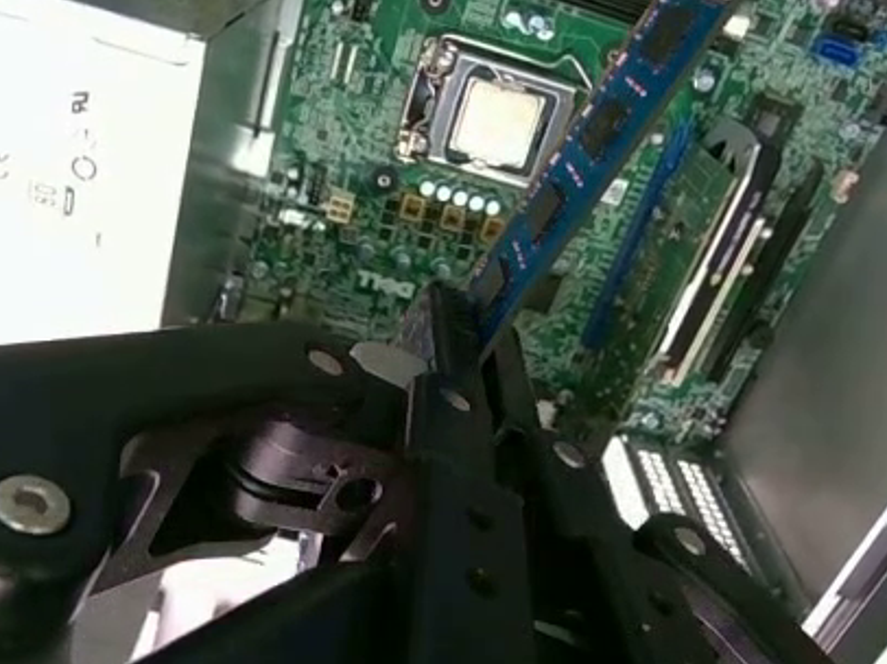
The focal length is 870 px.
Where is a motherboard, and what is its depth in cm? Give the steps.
Position in the image: (470, 12)
Opposite edges: (302, 20), (843, 207)
Size in the image = √((843 - 302)² + (207 - 20)²) = 572 px
True size ≈ 24.2 cm
Distance from the camera = focal length × true size / size in the image = 870 × 24.2 / 572 = 36.8 cm
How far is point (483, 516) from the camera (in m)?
0.10
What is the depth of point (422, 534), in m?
0.09
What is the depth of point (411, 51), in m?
0.35
